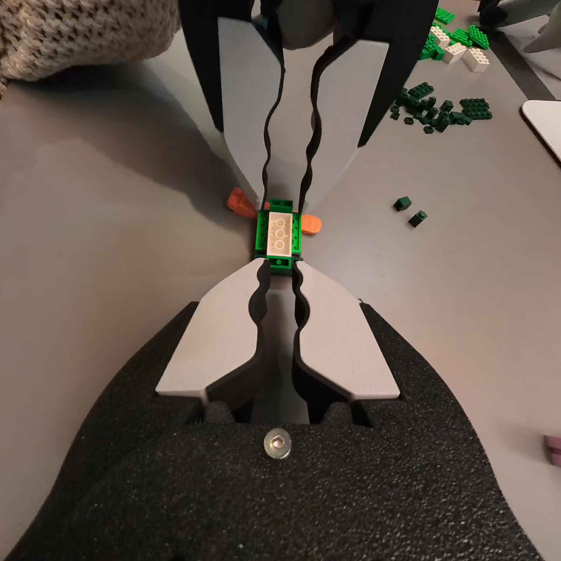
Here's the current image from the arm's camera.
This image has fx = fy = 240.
Query: What distance is the grey table at pixel (121,242) from the camera at? [m]
Result: about 0.161 metres
Query: Please compute the straight-line distance between the grey table at pixel (121,242) and the knitted fabric at pixel (75,33). [m]
Result: about 0.144 metres
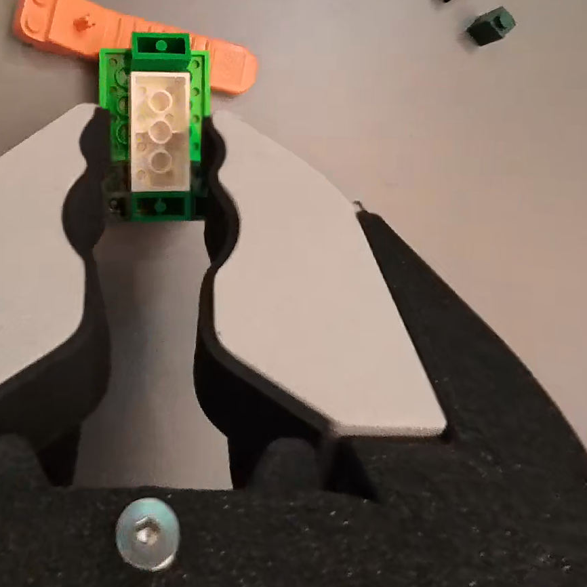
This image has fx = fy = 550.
Query: What distance is the white brick at pixel (159,133) from the camera at? [m]
Result: about 0.136 metres
Query: Please compute the straight-line distance between the orange brick separator at pixel (66,19) and the white brick at pixel (159,133). [m]
Result: about 0.042 metres
